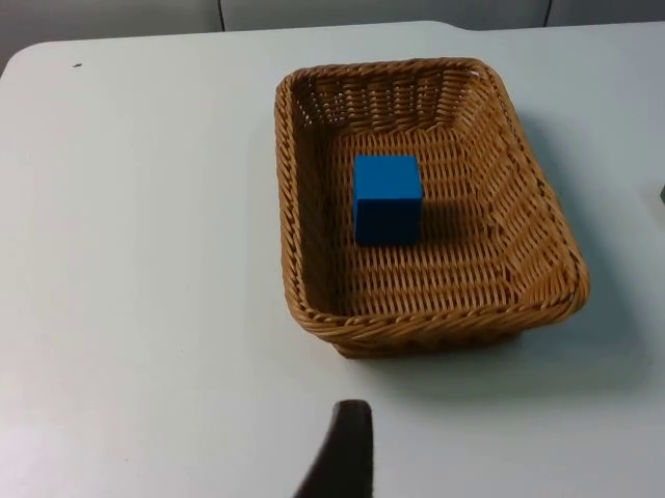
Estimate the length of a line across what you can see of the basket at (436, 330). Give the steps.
Physical size: about 19.9 cm
Edges: (280, 217), (552, 192)
Size in the image = sqrt((552 - 280)^2 + (217 - 192)^2) = 273 px
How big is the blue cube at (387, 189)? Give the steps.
Physical size: about 7.2 cm
Edges: (387, 155), (387, 245)
Size in the image = 245 - 155 = 90 px
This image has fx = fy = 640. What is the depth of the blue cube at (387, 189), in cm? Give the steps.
Depth = focal length * physical size / size in the image = 640 * 7.2 / 90 = 51.2 cm
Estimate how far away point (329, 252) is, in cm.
51.2
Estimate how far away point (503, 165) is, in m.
0.519
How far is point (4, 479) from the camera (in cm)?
40.8
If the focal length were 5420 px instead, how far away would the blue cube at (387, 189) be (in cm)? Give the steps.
Depth = focal length * physical size / size in the image = 5420 * 7.2 / 90 = 433.6 cm
